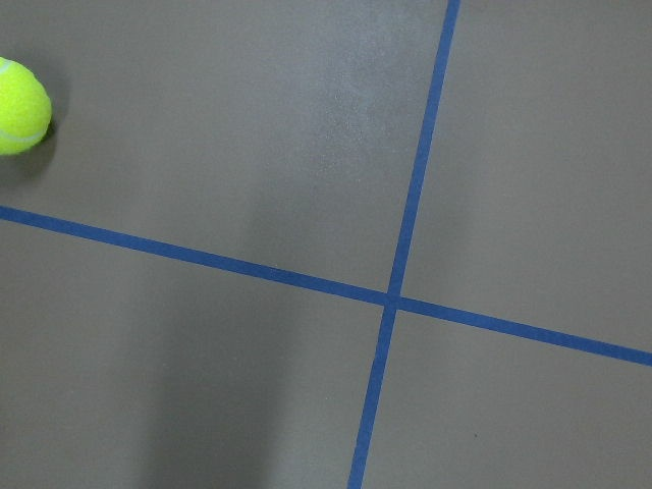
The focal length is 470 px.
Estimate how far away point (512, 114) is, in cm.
39.1
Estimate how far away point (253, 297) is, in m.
0.36
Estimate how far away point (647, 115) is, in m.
0.40
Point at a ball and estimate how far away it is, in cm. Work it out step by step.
Location: (19, 104)
Edges: (26, 67), (26, 151)
Span in pixels = 151 - 67 = 84 px
Real span ≈ 5.8 cm
Distance from the camera = focal length · real span / span in pixels = 470 · 5.8 / 84 = 32.5 cm
